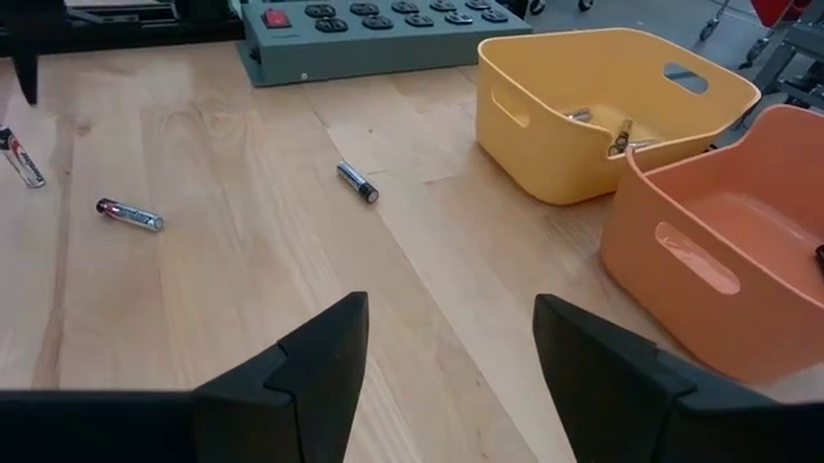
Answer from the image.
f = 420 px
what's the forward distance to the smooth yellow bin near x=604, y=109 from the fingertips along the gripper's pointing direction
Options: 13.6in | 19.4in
13.6in
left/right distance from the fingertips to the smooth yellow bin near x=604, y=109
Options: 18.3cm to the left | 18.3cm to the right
18.3cm to the right
